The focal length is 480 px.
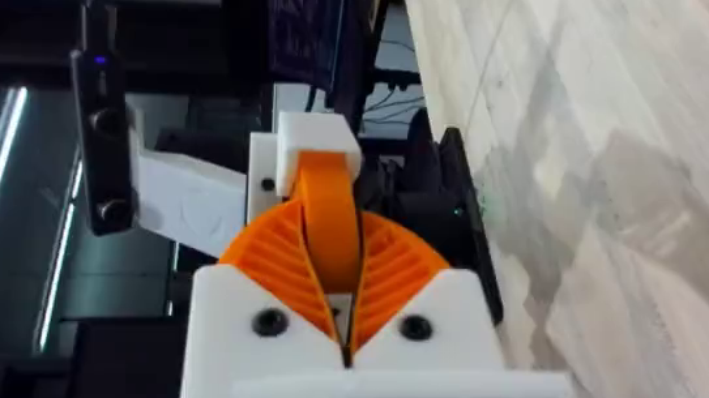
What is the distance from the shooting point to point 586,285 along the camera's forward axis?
275 millimetres

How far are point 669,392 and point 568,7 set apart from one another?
8.62 inches

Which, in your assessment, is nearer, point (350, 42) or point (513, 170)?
point (513, 170)

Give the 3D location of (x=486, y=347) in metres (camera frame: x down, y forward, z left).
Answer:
(0.035, 0.115, -0.031)

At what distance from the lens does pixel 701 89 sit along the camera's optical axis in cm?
20.3

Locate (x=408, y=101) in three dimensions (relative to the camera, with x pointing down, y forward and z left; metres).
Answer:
(-0.496, 2.421, -0.269)

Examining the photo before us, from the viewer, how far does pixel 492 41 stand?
403 mm

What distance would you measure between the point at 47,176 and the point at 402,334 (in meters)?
3.453

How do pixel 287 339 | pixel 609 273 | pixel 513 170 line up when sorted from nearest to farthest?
pixel 287 339 < pixel 609 273 < pixel 513 170

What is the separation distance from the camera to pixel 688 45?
210mm

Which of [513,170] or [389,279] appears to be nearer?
[389,279]

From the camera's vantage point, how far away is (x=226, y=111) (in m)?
3.290

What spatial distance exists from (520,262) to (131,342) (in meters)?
1.641

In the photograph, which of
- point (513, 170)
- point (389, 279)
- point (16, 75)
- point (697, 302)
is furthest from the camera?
point (16, 75)

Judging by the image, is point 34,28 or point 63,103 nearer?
point 34,28

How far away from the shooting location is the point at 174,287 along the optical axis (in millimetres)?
3128

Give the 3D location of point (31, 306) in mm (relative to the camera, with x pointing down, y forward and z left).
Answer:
(610, 2665, 1834)

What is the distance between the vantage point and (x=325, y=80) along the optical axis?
48.14 inches

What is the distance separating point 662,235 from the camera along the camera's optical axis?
0.729 feet

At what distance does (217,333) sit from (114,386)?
1.739 metres

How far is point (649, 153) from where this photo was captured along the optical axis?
0.757 ft

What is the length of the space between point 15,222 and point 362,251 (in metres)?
3.310

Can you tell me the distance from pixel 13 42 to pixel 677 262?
3.586 meters
